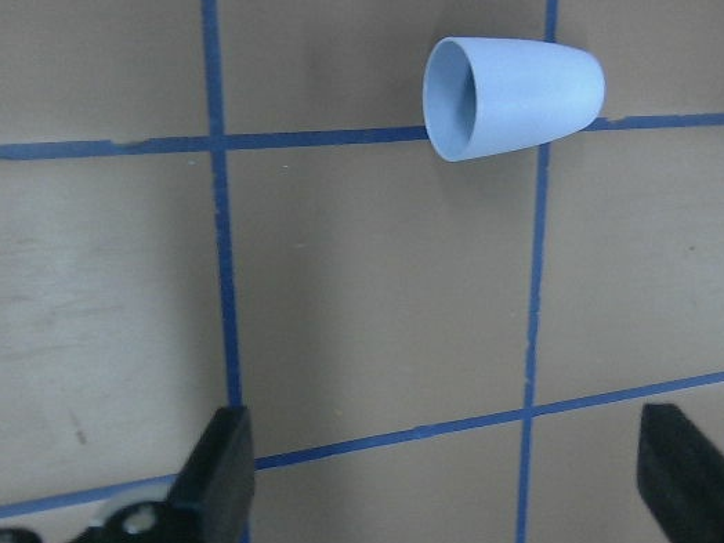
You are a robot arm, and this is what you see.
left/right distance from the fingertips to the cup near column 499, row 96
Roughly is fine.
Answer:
Right by 4 cm
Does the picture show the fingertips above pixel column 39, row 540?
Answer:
Yes
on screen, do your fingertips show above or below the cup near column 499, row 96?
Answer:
Below
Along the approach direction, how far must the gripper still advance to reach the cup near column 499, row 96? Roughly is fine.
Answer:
25 cm
